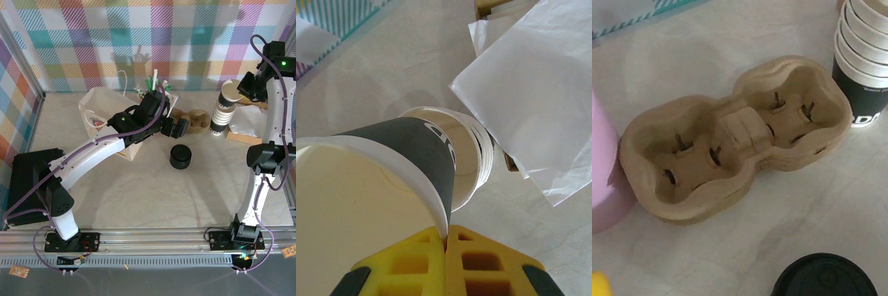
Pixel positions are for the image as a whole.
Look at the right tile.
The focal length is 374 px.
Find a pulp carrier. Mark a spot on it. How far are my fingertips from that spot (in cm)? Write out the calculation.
Where the fingertips would meet: at (796, 292), depth ≈ 9.3 cm
Pulp carrier: at (733, 137), depth ≈ 34.5 cm
Ahead = object depth - fingertip depth = 34.5 - 9.3 = 25.2 cm
Right of the fingertips ≈ -5.7 cm
Down from the fingertips ≈ -4.8 cm
Distance = √(ahead² + right² + down²) = √(25.2² + (-5.7)² + (-4.8)²) = 26.3 cm
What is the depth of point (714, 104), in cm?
35.7
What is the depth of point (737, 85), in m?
0.372
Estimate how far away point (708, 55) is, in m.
0.483
